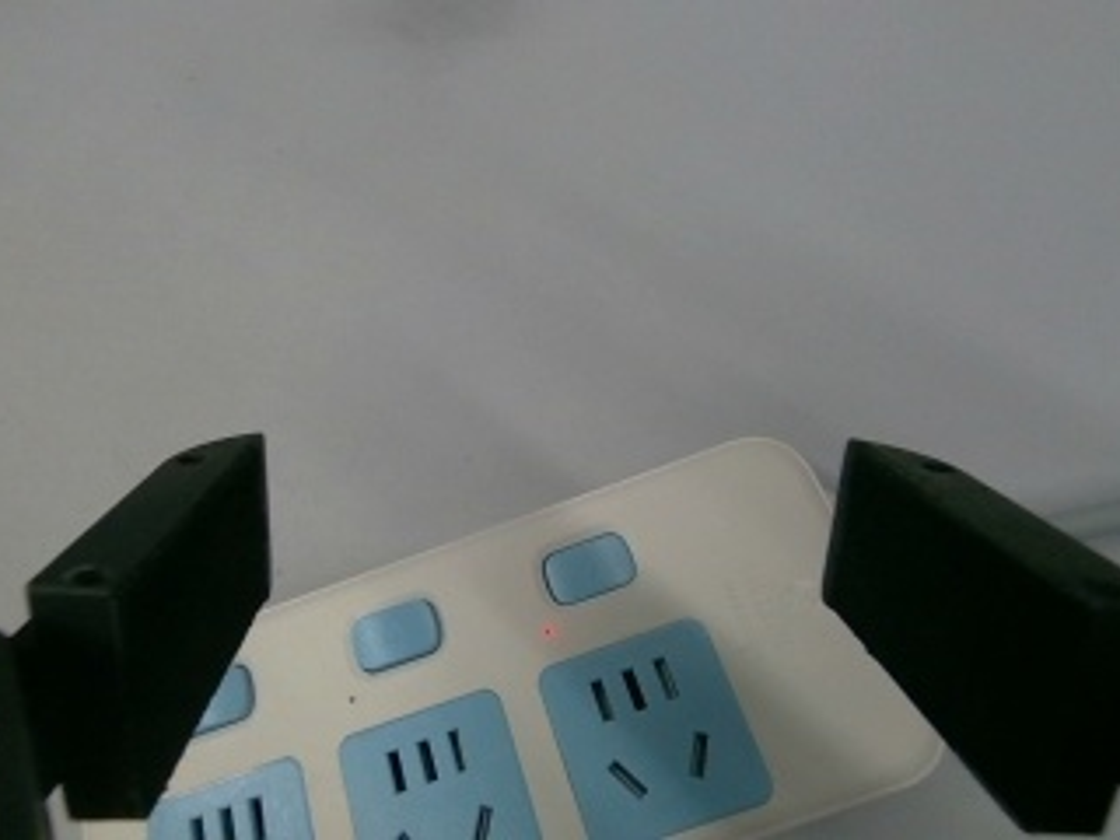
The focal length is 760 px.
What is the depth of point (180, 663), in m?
0.078
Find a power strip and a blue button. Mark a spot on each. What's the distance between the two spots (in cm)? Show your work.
Power strip: at (593, 673), depth ≈ 14.5 cm
Blue button: at (593, 568), depth ≈ 15.4 cm
Offset across the image ≈ 1.9 cm
Depth offset = 15.4 - 14.5 = 0.9 cm
Total distance = √(offset across the image² + depth offset²) = √(1.9² + 0.9²) = 2.1 cm
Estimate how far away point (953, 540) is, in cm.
7.8
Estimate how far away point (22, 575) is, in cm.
21.6
